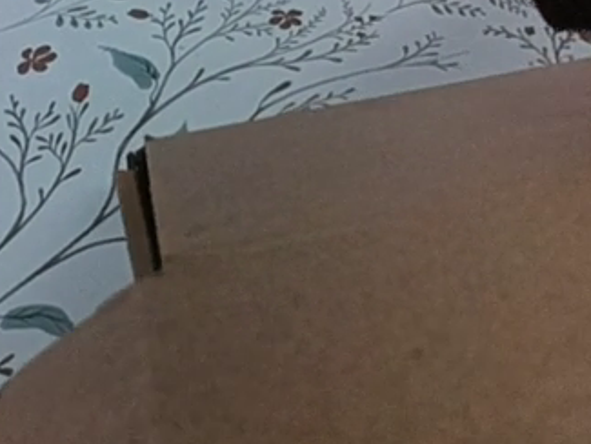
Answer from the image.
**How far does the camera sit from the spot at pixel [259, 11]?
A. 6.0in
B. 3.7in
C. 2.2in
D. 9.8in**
D.

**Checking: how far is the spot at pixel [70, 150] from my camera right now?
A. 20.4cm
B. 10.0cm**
A.

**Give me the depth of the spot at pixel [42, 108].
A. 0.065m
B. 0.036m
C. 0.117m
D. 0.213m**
D.

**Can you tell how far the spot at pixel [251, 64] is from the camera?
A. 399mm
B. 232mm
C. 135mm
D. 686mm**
B.

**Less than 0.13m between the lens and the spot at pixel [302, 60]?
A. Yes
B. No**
B.

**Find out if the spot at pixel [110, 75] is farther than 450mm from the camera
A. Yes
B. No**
B.

